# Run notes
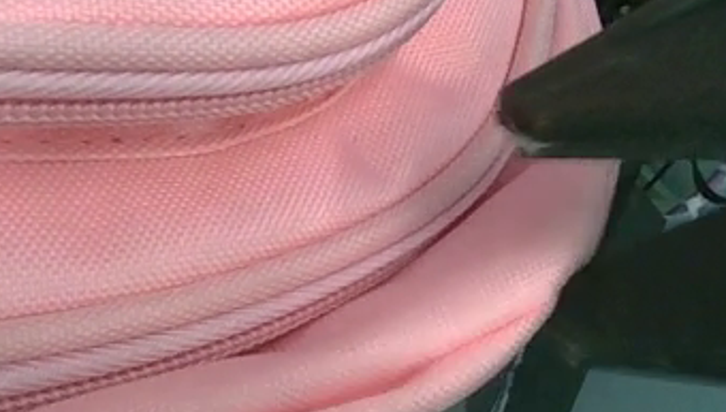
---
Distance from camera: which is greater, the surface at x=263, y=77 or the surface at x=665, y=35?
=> The surface at x=263, y=77.
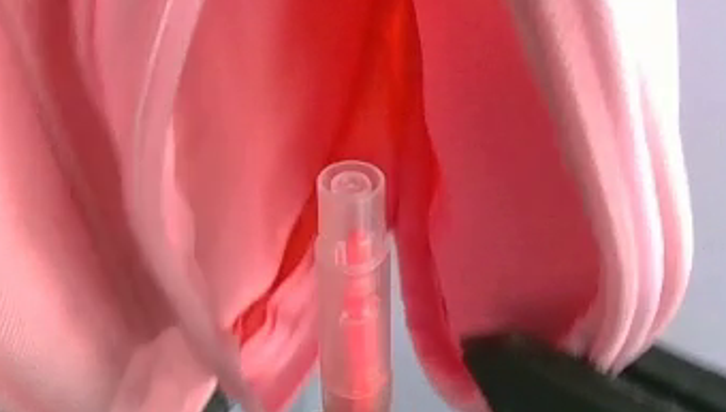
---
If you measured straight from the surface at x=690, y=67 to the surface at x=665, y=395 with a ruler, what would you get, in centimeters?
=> 46 cm.
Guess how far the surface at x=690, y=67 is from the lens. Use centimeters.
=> 59 cm.
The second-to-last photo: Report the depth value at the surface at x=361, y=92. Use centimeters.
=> 13 cm.
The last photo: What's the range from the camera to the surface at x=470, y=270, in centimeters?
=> 18 cm.
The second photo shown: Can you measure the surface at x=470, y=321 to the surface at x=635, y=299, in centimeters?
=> 4 cm.
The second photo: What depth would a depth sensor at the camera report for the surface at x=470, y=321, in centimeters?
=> 18 cm.
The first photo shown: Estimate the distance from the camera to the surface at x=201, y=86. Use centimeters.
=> 12 cm.
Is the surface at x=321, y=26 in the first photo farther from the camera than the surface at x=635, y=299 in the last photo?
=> No.
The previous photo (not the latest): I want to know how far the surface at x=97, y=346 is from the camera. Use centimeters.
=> 11 cm.
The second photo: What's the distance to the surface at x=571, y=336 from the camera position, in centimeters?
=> 17 cm.
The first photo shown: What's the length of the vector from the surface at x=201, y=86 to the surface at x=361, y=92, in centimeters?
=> 3 cm.
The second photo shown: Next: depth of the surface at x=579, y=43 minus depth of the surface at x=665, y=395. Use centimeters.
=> -4 cm.
